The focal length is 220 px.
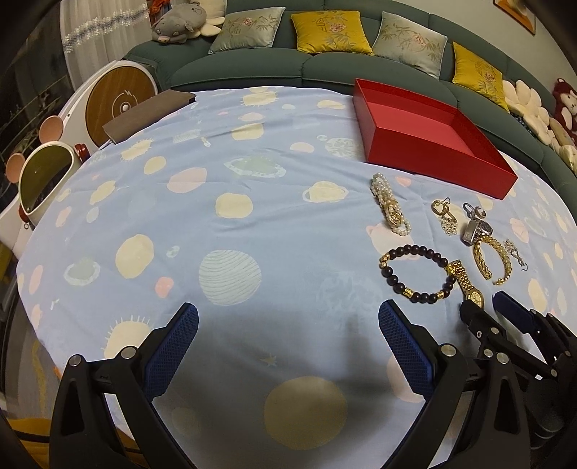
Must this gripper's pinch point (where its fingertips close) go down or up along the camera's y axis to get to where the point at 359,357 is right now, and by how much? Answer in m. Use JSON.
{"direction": "down", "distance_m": 0.041}

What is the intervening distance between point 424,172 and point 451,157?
41 mm

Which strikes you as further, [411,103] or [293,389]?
[411,103]

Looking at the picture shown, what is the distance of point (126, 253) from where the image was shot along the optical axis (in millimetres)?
173

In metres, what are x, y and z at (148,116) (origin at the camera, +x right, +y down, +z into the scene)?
(-0.299, -0.266, 0.345)

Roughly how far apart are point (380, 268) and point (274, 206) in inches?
4.20

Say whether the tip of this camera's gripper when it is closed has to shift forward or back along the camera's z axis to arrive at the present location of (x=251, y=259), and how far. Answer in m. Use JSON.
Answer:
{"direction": "forward", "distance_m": 0.040}

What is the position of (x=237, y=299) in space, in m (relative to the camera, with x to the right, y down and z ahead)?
(-0.037, 0.041, 0.153)

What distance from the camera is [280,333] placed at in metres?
0.139

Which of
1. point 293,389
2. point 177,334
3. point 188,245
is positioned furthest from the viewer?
point 188,245

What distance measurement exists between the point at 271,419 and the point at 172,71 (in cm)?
141.2

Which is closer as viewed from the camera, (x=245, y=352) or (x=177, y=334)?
(x=177, y=334)

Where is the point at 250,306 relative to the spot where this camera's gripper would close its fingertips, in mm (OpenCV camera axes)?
(-27, 9, 20)

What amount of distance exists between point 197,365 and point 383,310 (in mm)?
122

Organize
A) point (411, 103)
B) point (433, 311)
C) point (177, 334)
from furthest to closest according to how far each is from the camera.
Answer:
point (411, 103) > point (433, 311) > point (177, 334)

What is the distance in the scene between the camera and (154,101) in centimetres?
38.5

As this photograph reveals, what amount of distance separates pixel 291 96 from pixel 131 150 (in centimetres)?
31.1

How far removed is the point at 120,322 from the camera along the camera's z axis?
13.6cm

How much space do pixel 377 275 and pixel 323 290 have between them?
0.147 feet

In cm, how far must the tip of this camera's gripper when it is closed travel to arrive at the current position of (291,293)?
2.5

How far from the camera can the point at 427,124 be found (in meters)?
0.333

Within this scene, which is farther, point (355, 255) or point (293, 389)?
point (355, 255)

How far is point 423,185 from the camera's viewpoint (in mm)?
217

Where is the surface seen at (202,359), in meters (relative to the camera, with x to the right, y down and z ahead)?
(-0.059, 0.078, 0.127)

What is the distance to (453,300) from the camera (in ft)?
0.481

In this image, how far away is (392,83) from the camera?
0.682m

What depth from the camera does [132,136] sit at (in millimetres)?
318
